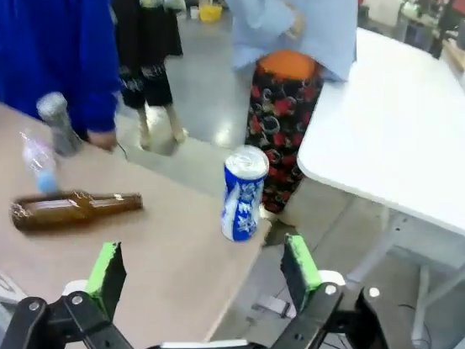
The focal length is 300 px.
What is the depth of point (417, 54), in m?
1.06
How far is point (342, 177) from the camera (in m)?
0.50
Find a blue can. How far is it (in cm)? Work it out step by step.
Pixel: (245, 193)
Edge pixels: (223, 192), (261, 194)
Span in the image = √((261 − 223)² + (194 − 192)²) = 38 px
Actual span ≈ 4.6 cm
Depth = focal length × actual span / span in the image = 300 × 4.6 / 38 = 36.3 cm
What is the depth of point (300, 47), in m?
0.71
